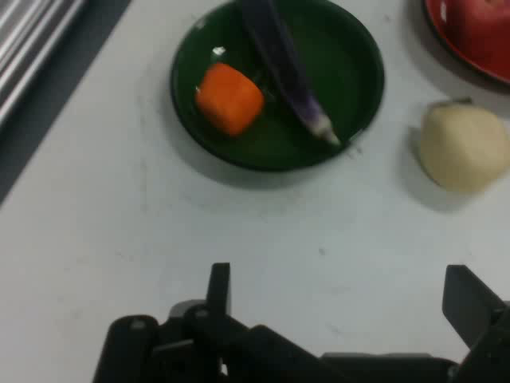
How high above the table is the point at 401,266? It's 0.0 centimeters up.
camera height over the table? It's 44.4 centimeters up.
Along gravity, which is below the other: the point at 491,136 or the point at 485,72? It's the point at 485,72.
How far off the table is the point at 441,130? Its height is 5.3 centimeters.
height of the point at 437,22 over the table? It's 2.3 centimeters up.
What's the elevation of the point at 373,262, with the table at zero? Its height is 0.0 centimeters.
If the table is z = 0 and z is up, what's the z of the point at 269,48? It's 4.2 centimeters up.
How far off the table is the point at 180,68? It's 2.7 centimeters up.
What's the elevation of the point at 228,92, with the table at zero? Its height is 5.3 centimeters.
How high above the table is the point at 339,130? It's 1.5 centimeters up.
